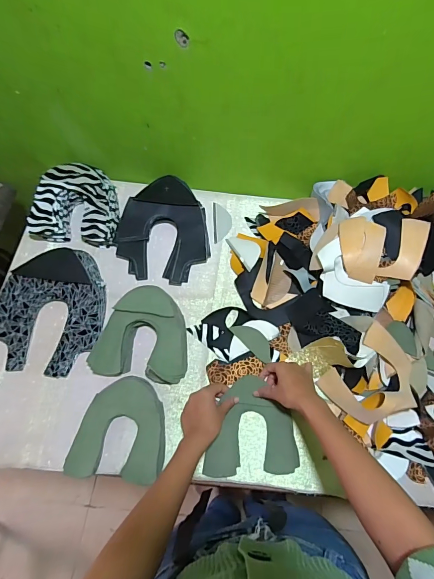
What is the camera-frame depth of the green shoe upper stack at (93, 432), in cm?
59.3
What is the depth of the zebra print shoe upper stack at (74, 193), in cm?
73.1
